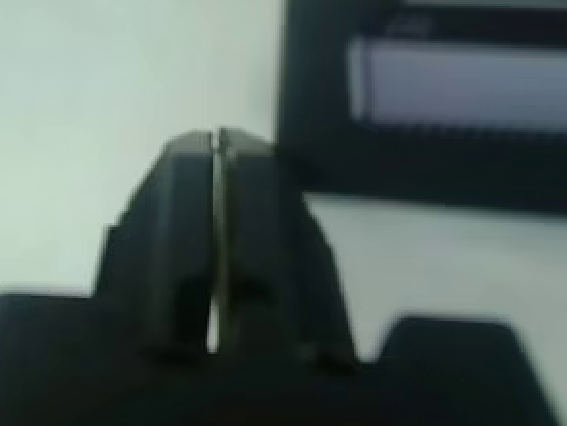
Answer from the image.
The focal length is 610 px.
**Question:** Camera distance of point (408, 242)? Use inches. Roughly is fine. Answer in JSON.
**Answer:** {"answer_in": 6}

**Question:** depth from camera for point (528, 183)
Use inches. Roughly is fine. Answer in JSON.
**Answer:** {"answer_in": 5}

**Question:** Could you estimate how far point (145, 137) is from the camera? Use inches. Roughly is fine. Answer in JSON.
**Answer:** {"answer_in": 5}

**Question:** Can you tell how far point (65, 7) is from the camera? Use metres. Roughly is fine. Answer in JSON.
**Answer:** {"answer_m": 0.13}

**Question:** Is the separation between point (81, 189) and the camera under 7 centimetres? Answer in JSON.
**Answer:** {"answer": false}

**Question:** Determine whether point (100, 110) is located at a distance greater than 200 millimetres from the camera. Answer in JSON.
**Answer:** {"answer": false}

